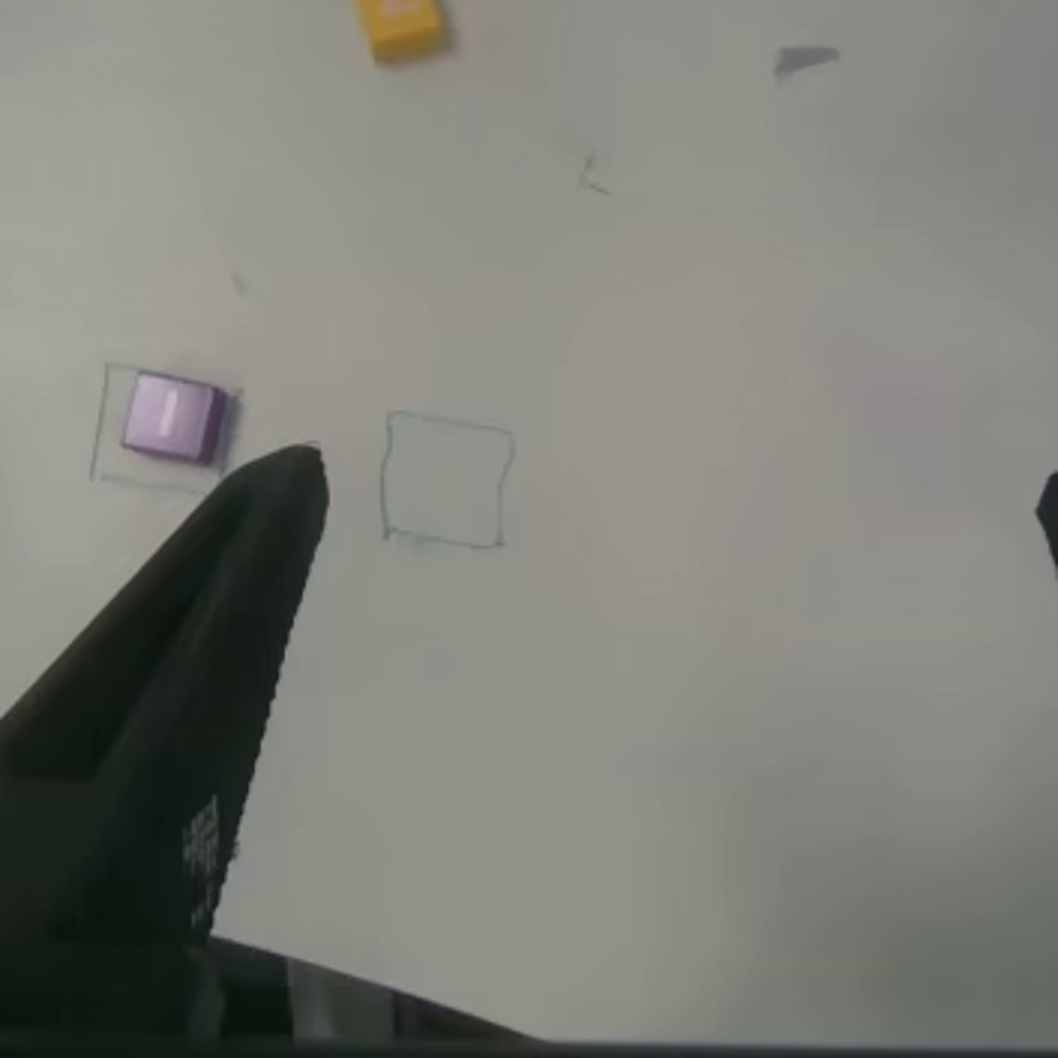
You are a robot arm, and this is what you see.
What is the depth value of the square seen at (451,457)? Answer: 38.6 centimeters
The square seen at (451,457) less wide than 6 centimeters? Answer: yes
